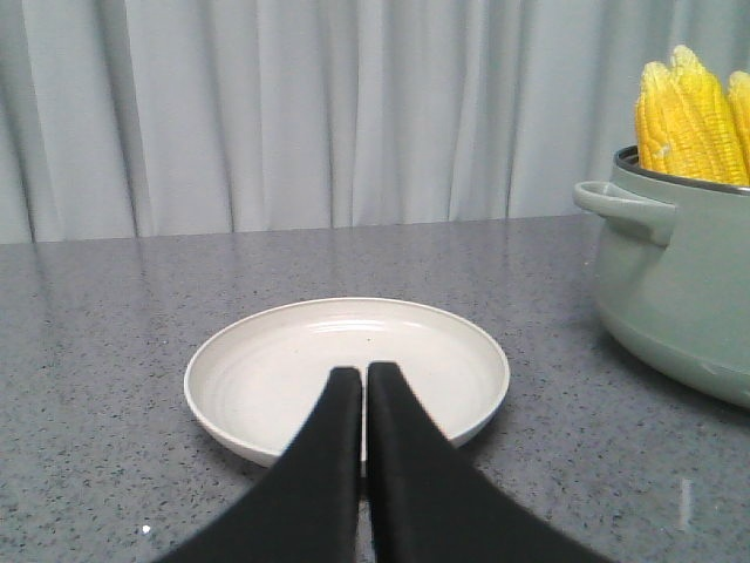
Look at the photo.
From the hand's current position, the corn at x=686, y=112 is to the right.
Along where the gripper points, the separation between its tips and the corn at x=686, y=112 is 31.1 centimeters.
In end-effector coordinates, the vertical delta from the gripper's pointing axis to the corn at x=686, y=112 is 1.6 centimeters up.
